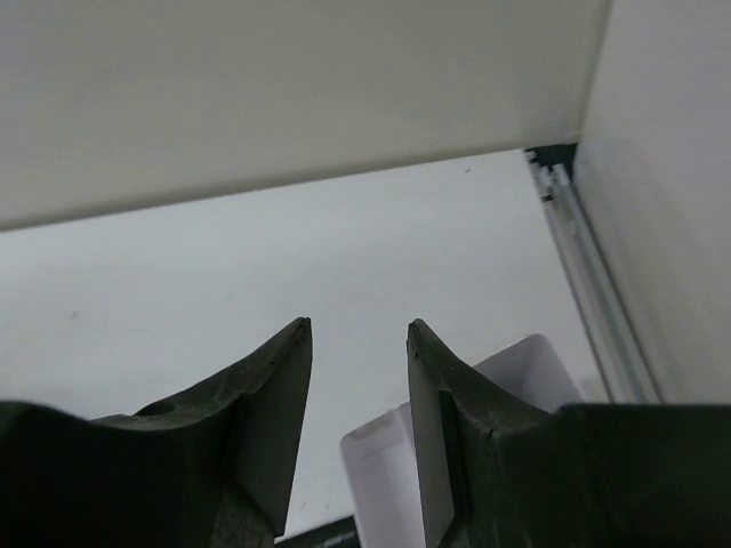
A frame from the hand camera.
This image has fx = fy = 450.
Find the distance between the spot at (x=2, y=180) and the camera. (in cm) 52.0 cm
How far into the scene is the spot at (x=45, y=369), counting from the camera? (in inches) 18.2 in
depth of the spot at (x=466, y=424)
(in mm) 66 mm
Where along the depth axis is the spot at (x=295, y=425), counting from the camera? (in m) 0.120 m
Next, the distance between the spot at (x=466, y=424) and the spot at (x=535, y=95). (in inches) 18.4 in
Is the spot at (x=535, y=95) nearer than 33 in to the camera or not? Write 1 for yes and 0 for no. 1
